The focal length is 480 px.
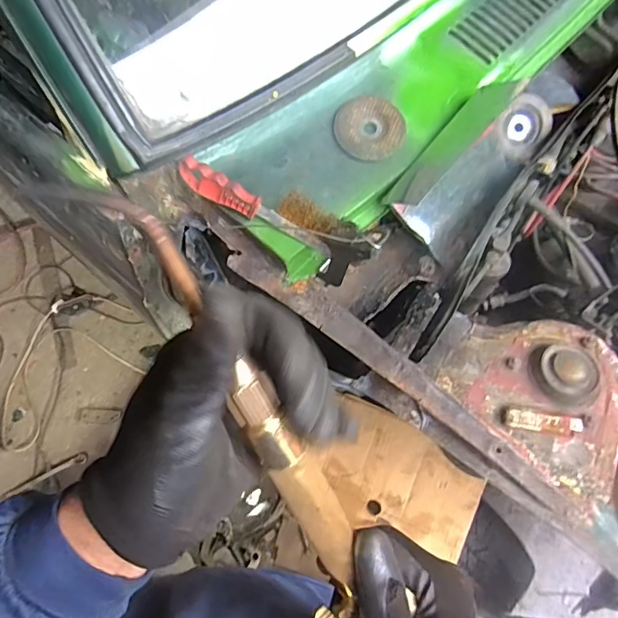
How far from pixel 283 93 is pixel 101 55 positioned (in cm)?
19.7

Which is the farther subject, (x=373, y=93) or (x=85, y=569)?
(x=373, y=93)

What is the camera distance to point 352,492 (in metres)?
0.82

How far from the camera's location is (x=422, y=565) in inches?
11.91

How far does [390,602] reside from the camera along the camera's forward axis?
273mm

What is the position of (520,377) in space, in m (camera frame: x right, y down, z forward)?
(0.249, 0.080, 0.570)

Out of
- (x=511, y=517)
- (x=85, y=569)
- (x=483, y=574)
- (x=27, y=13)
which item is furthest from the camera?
(x=511, y=517)

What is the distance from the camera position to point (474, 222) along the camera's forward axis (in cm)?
67.4

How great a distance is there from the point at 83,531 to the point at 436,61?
61.7 centimetres

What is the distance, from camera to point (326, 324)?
539 millimetres

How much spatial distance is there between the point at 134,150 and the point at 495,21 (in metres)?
0.48

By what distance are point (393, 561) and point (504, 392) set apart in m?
0.33

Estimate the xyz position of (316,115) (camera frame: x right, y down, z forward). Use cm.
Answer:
(0.9, -22.9, 56.4)

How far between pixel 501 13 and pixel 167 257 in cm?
63.1

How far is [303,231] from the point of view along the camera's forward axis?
0.52 metres

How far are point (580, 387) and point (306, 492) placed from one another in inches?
16.42

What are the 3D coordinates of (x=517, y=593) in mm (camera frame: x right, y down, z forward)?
(386, 527, 891)

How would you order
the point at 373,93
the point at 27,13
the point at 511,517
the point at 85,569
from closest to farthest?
the point at 85,569 → the point at 27,13 → the point at 373,93 → the point at 511,517

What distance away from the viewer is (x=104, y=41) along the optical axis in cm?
48.6

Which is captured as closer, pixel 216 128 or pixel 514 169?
pixel 216 128

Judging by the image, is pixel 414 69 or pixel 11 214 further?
pixel 11 214

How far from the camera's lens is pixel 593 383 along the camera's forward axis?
0.55 meters

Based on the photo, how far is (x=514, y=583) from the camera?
87.3 centimetres
